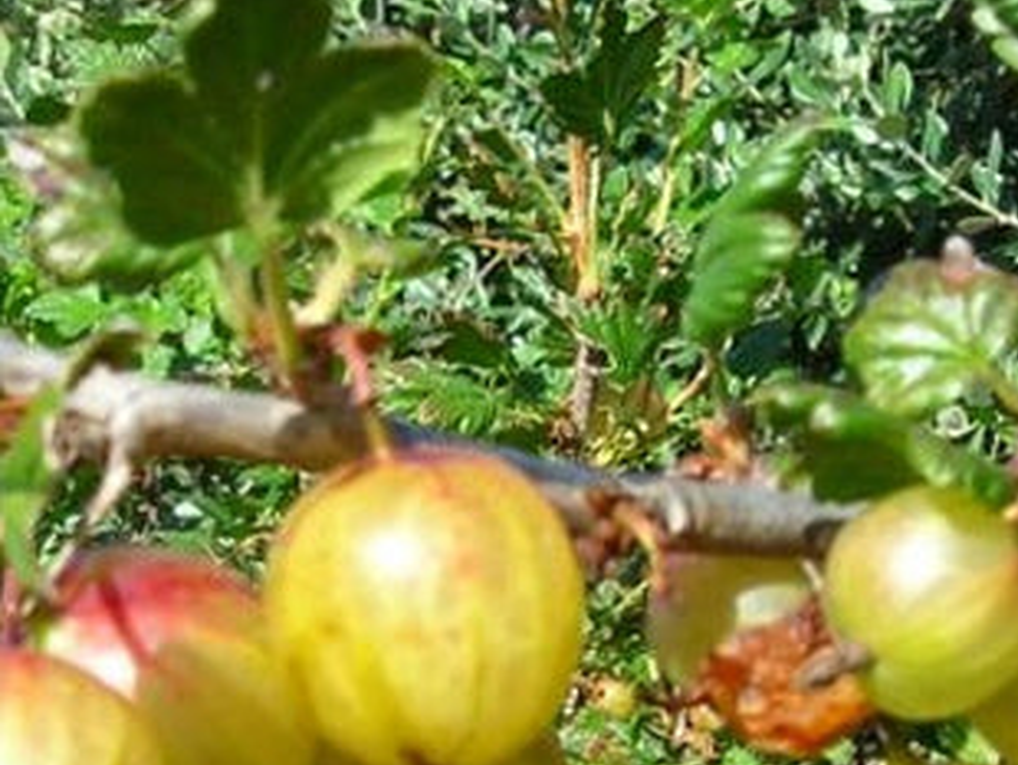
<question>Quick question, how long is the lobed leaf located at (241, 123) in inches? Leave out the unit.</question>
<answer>1.0</answer>
